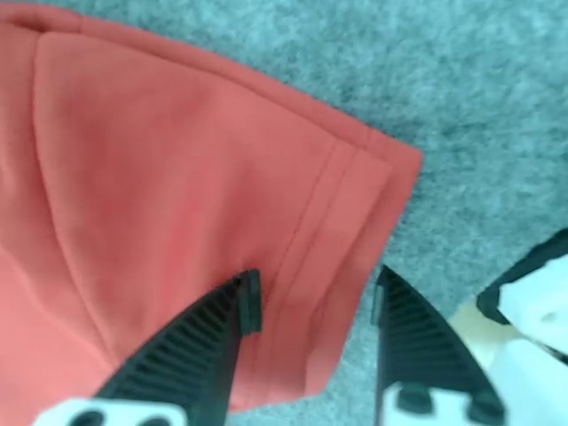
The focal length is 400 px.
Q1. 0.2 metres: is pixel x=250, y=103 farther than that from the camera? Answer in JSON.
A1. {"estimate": false}

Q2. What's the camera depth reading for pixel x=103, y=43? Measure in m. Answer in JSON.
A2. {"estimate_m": 0.113}

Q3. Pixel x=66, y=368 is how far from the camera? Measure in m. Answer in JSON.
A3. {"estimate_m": 0.139}

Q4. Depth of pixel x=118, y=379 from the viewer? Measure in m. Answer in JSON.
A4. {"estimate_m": 0.085}

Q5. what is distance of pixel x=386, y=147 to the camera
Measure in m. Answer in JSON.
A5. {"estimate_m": 0.118}

